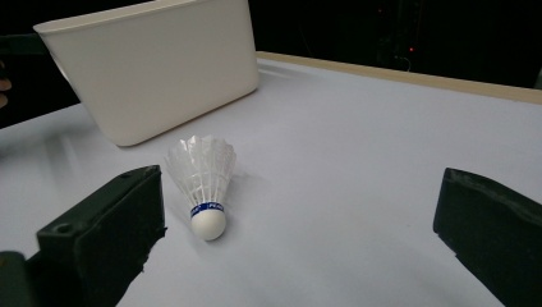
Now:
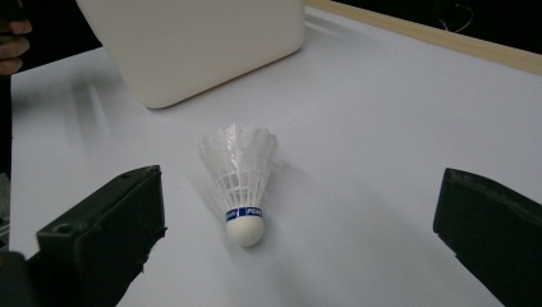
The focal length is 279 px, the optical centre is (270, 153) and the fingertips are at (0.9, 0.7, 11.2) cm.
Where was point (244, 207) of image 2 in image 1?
[206, 203]
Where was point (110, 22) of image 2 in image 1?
[86, 68]
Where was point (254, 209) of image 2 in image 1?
[216, 204]
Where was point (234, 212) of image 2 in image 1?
[197, 208]
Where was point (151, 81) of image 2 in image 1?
[121, 119]
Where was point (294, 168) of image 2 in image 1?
[254, 177]
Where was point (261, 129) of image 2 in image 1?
[218, 139]
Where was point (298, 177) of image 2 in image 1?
[258, 183]
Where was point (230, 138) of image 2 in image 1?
[191, 147]
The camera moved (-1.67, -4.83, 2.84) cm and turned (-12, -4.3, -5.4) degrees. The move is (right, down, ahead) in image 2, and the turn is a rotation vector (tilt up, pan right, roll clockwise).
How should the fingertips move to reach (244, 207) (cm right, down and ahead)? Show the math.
Same point in image 1: (206, 203)
Lens distortion: small
Without the rotation = (206, 203) rotated by (12, 4.3, 5.4) degrees = (227, 139)
Parallax in y = 139 − 207 = -68 px
Pixels from centre = 139 − 153 = -14 px
Depth = (focal length × move down − pixels from centre × move ahead) ÷ parallax = (279 × (-4.83) − (-14) × 2.84) ÷ (-68) = (-1347.57 − (-39.76)) ÷ (-68) = -1307.81 ÷ (-68) = 19.2 cm
Right of the camera = (x − centre x) × depth ÷ focal length = (244 − 270) × 19.2 ÷ 279 = -1.8 cm
Down from the camera = (y − centre y) × depth ÷ focal length = (207 − 153) × 19.2 ÷ 279 = 3.7 cm
Offset = (right, down, depth) − fingertips = (-1.8, 3.7, 19.2) − (0.9, 0.7, 11.2) = (-2.7, 3.0, 8.0) cm
Would closing now pinch that exact spot? no
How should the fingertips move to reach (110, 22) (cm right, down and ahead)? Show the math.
Same point in image 1: (86, 68)
Lens distortion: small
Without the rotation = (86, 68) rotated by (12, 4.3, 5.4) degrees = (111, -13)
Parallax in y = -13 − 22 = -35 px
Pixels from centre = -13 − 153 = -166 px
Depth = (focal length × move down − pixels from centre × move ahead) ÷ parallax = (279 × (-4.83) − (-166) × 2.84) ÷ (-35) = (-1347.57 − (-471.44)) ÷ (-35) = -876.13 ÷ (-35) = 25.0 cm
Right of the camera ≈ -14.5 cm
Down from the camera ≈ -11.9 cm
Offset = (right, down, depth) − fingertips = (-14.5, -11.9, 25.0) − (0.9, 0.7, 11.2) = (-15.4, -12.6, 13.8) cm
Would closing now pinch that exact spot? no
